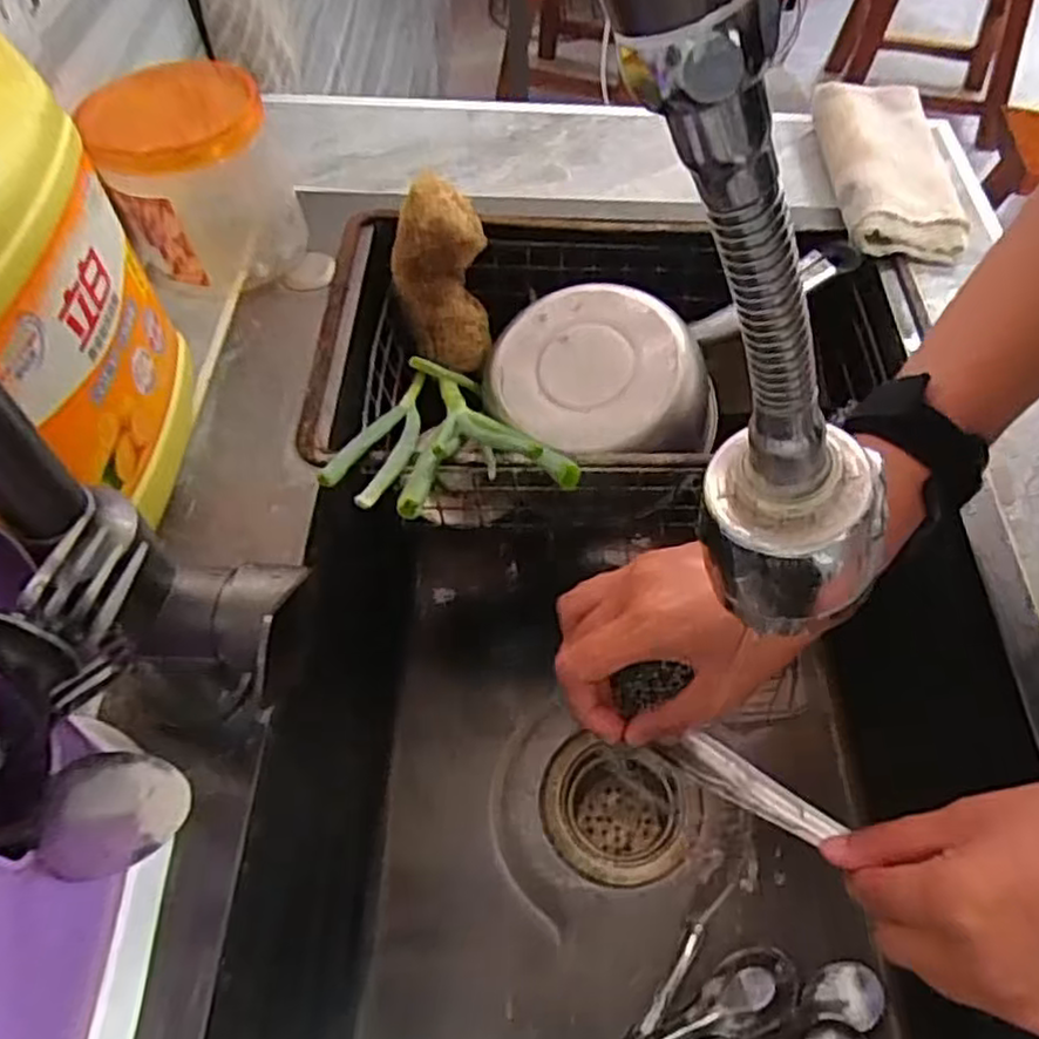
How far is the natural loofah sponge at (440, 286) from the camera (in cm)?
54.7
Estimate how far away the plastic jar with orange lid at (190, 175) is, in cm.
49.4
